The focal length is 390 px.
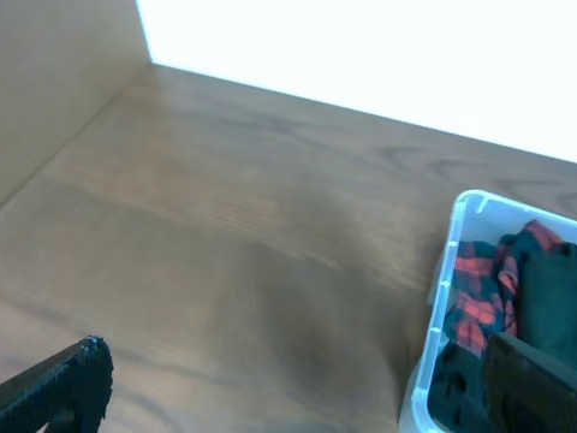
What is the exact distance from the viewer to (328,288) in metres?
0.514

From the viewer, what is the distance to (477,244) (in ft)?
1.445

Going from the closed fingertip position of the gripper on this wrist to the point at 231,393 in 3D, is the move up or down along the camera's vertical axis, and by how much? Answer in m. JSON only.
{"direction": "down", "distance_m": 0.163}

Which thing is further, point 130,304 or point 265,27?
point 265,27

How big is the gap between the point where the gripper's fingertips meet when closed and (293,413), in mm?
373

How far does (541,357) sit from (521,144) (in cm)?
73.1

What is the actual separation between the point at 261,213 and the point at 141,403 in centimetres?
29.0

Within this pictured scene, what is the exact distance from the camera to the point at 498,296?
0.385 m

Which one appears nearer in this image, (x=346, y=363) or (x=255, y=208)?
(x=346, y=363)

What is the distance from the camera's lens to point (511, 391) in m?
0.085

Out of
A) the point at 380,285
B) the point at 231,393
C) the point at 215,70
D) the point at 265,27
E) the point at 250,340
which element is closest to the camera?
the point at 231,393

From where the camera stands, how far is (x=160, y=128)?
692 millimetres

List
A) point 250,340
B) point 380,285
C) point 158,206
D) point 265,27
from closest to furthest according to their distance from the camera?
point 250,340 < point 380,285 < point 158,206 < point 265,27

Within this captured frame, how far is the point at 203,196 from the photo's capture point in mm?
601

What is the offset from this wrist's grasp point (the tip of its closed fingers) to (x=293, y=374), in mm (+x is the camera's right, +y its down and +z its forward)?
(7, 148, 351)

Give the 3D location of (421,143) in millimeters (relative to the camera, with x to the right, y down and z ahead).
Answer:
(235, -129, 689)

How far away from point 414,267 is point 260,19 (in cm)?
50.0

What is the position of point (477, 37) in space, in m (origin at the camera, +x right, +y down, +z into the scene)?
(0.292, -0.275, 0.596)

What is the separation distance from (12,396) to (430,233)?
0.566 meters

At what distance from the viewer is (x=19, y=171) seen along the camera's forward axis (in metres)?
0.589

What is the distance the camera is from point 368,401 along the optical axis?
1.418 ft

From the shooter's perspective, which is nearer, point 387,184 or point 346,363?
point 346,363

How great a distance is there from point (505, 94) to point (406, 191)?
23.7 centimetres

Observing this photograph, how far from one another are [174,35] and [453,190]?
602mm

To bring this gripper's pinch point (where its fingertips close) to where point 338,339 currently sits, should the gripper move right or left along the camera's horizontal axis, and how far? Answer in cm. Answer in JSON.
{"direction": "right", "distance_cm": 6.1}

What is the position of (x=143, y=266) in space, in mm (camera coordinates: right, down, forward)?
(-195, 67, 524)

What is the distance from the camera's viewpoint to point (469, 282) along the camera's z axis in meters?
0.398
